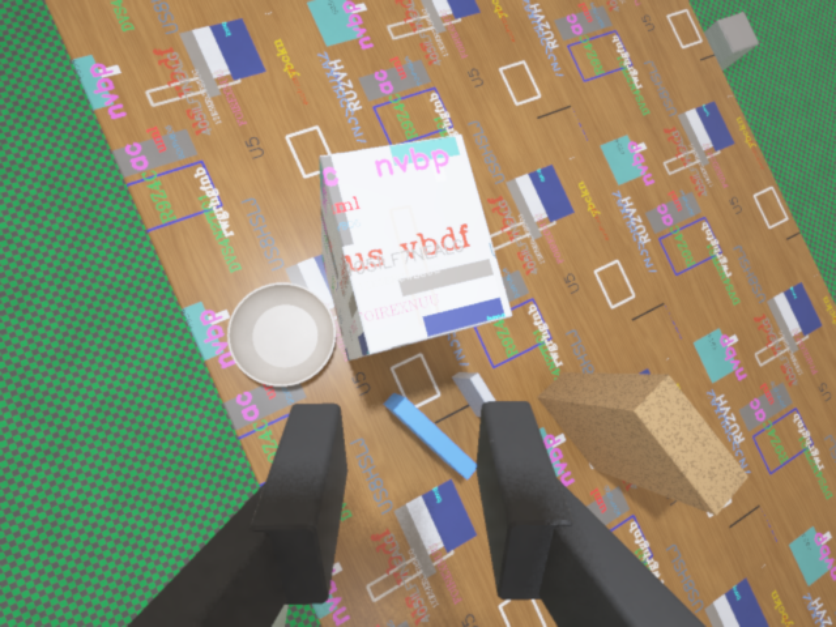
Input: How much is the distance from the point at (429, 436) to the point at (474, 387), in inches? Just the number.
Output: 2.6
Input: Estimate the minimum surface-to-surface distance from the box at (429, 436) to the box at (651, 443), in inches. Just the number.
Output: 4.4
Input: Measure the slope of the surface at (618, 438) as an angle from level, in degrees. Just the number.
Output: 90
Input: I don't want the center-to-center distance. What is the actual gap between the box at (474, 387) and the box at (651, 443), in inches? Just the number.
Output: 2.6
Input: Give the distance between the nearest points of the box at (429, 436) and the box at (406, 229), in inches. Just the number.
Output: 1.8
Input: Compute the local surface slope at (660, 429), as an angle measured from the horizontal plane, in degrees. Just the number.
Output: 1
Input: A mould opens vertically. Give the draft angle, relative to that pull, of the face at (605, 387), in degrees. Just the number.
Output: 0
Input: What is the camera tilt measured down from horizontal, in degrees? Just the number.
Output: 76
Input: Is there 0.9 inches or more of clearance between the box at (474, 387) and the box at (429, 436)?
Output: Yes.
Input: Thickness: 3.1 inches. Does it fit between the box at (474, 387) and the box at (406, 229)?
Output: No.
